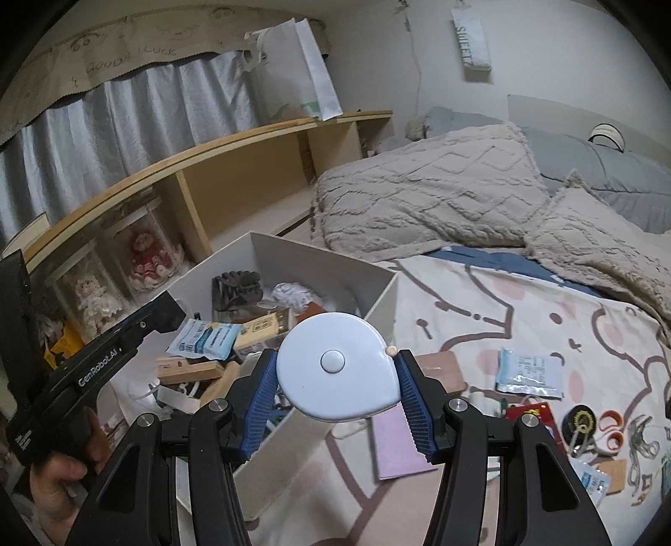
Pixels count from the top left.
Which one is less deep in the scene, the wooden shelf at column 235, row 142 or the spot at pixel column 251, row 430?
the spot at pixel column 251, row 430
Quick one: depth of the blue-white packet at column 529, row 371?
approximately 252 millimetres
does the spot at pixel column 202, row 110 sit closer to the lens than the pink card at column 399, row 440 does
no
What's the distance to the beige knitted blanket at column 440, row 197 from the camera position?
approximately 527 millimetres
